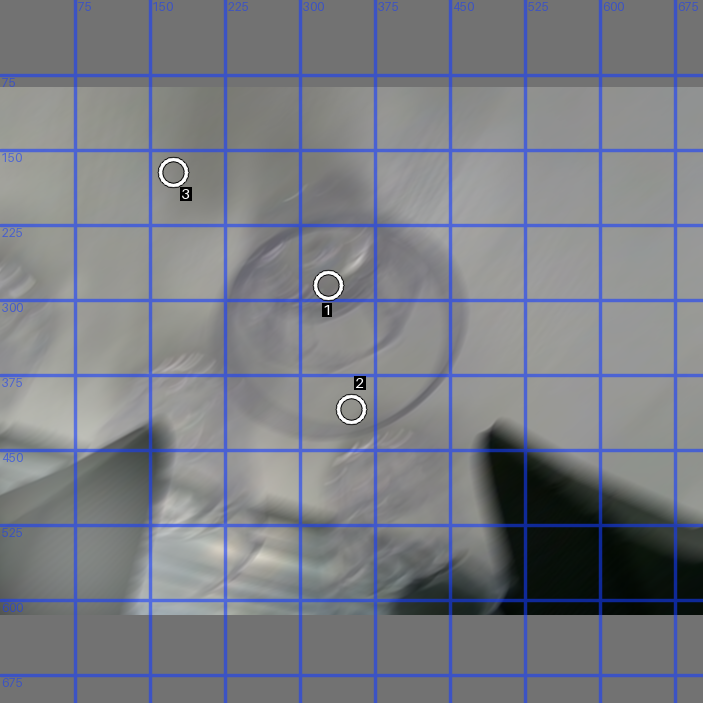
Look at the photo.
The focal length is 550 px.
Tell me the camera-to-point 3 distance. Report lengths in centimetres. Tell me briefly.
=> The camera is separated from point 3 by 23.8 cm.
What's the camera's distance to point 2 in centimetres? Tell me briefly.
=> Looking through the camera, point 2 is about 31.0 cm away.
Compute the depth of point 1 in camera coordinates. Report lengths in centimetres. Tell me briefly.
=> In camera coordinates, point 1 has a depth of 27.3 cm.
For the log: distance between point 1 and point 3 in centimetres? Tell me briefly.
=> The direct distance between point 1 and point 3 works out to 8.7 cm.
